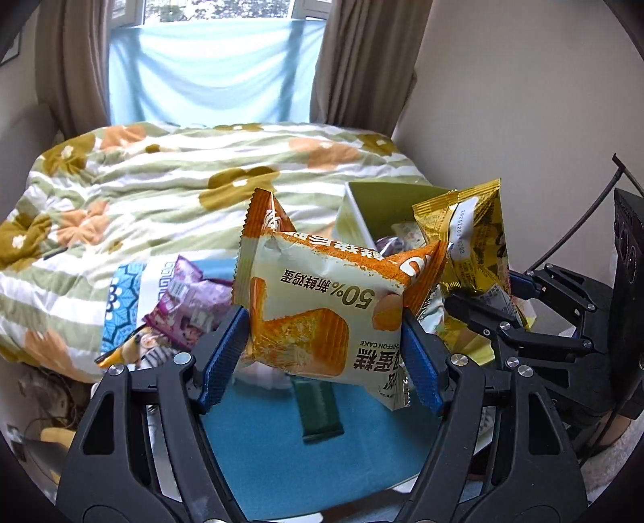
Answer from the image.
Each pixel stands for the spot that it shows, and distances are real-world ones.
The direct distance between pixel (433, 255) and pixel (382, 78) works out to 1374 mm.
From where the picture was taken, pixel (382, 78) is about 1097 mm away.
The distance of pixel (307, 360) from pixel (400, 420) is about 270 mm.
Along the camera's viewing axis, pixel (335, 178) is 902 mm out.
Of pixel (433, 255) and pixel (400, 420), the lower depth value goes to pixel (433, 255).
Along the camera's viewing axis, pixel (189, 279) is 268 mm out.
